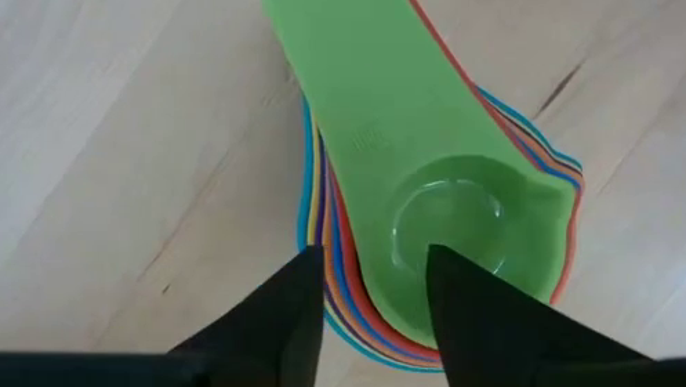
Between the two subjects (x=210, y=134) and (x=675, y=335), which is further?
(x=675, y=335)

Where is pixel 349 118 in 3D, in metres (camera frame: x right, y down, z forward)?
(0.002, -0.019, 0.111)

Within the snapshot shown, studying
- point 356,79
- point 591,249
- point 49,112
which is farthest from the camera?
point 591,249

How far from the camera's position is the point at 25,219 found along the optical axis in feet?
0.563

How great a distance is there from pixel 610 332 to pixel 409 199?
0.493 ft

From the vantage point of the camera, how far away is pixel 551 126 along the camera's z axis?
7.57 inches

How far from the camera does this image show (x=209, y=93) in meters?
0.174

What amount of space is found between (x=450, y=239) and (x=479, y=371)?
5.4 cm

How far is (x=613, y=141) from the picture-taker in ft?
0.644

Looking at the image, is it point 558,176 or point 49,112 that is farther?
point 49,112

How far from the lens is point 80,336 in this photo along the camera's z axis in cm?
18.0

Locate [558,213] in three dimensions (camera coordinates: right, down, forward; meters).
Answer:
(0.058, 0.005, 0.121)

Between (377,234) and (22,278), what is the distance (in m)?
0.150

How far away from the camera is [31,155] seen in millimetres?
169

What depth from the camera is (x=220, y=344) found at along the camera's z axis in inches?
2.36

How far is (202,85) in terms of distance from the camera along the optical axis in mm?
174

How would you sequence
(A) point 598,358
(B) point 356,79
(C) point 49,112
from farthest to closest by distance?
(C) point 49,112
(B) point 356,79
(A) point 598,358

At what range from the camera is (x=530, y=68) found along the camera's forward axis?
18.8 centimetres

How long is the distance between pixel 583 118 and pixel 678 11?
0.061 meters

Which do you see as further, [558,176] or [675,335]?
[675,335]

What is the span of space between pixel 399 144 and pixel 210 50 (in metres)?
0.099

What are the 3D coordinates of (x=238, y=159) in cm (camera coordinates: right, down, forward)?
(-4.2, -1.4, 17.9)

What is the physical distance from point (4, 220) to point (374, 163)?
0.503 ft
